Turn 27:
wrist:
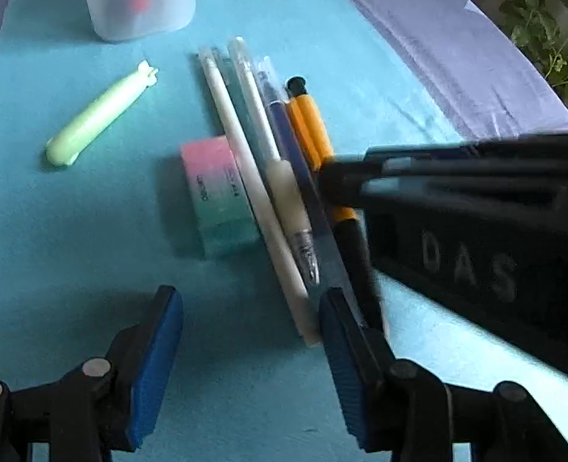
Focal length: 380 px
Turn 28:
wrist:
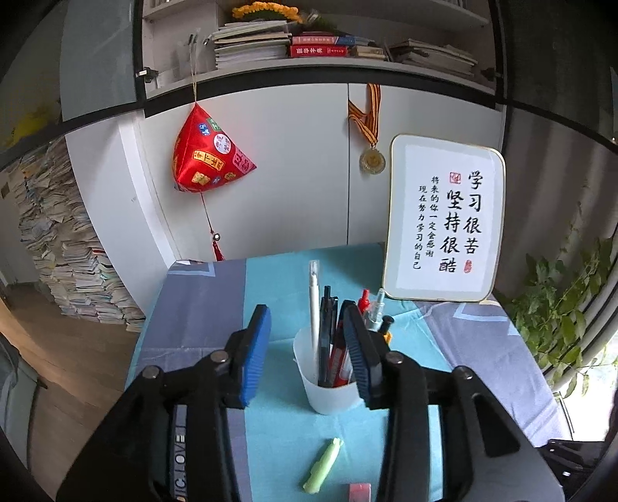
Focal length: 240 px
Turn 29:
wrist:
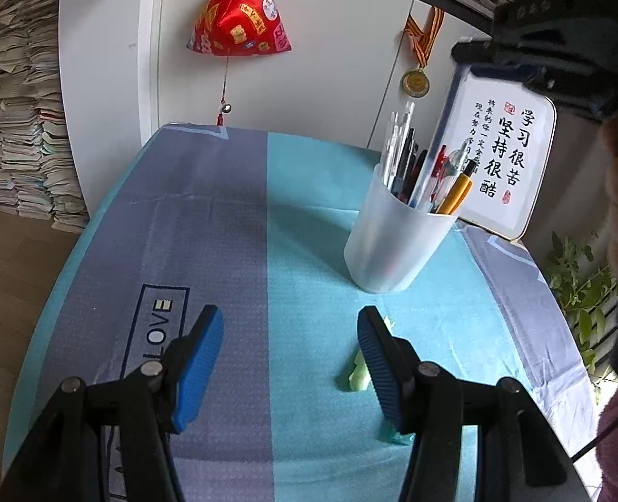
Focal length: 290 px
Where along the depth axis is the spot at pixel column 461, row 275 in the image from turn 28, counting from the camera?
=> 30.4 cm
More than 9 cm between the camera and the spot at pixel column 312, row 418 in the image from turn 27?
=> Yes
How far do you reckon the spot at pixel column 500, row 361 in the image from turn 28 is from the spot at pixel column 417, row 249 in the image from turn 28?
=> 20.9 cm
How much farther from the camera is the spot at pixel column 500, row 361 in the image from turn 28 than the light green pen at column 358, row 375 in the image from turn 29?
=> 3.3 cm
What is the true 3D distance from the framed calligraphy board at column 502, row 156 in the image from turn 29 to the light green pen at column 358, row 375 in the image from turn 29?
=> 36.0 cm
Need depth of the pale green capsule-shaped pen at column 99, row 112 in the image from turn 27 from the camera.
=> 14.4 cm
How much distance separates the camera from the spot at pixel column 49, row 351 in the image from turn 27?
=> 10.6 cm
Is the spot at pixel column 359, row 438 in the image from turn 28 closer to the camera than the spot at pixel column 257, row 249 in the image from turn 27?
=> No
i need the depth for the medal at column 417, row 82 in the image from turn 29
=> 54.3 cm
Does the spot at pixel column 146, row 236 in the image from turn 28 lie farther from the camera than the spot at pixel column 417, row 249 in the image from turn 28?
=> Yes
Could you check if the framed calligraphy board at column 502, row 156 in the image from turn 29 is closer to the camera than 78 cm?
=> Yes
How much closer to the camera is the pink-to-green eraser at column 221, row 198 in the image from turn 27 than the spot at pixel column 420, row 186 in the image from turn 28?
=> 16.0 cm
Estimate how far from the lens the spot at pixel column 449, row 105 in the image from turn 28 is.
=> 46.1 cm
